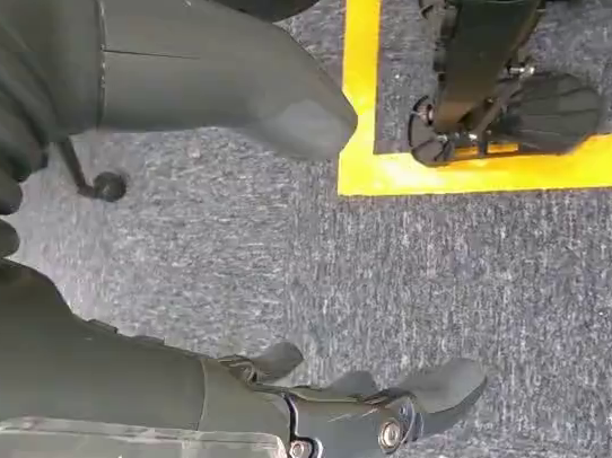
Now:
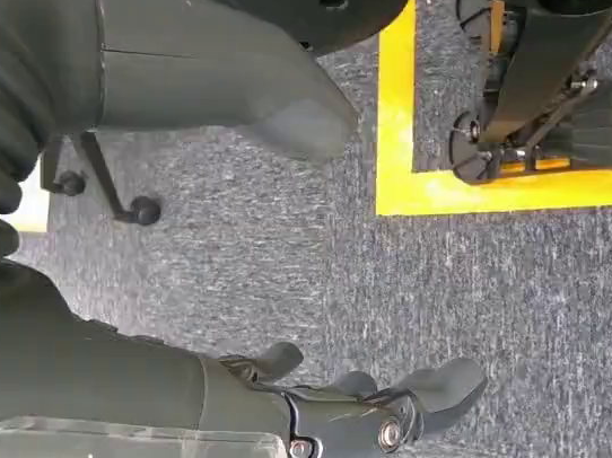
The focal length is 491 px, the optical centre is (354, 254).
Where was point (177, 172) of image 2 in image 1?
[144, 149]
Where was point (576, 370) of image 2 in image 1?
[520, 343]
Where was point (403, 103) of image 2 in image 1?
[366, 86]
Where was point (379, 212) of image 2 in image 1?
[341, 192]
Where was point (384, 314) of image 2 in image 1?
[343, 290]
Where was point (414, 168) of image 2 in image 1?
[376, 150]
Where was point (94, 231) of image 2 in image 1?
[57, 207]
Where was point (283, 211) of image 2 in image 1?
[249, 189]
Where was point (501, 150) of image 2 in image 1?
[456, 134]
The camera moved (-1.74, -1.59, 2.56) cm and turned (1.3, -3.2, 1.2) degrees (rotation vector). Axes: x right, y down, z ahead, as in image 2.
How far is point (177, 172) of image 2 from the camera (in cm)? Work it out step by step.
Match in image 1: (144, 149)
Lens distortion: small
Corrected for the turn = (144, 149) rotated by (-1.3, 3.2, -1.2) degrees = (175, 167)
Disparity in y = 167 - 172 = -5 px, too small to triangulate
Depth by eye ≈ 102.3 cm
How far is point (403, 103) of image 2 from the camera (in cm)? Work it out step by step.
Match in image 1: (366, 86)
Lens distortion: small
Corrected for the turn = (366, 86) rotated by (-1.3, 3.2, -1.2) degrees = (390, 97)
Disparity in x = 390 - 403 = -13 px
Pixels from centre = 390 - 354 = 36 px
Depth = (focal length * move right - pixels from centre * move ahead) / disparity = (491 * (-1.74) - 36 * 2.56) / (-13) = (-854.34 - 92.16) / (-13) = -946.5 / (-13) = 72.8 cm
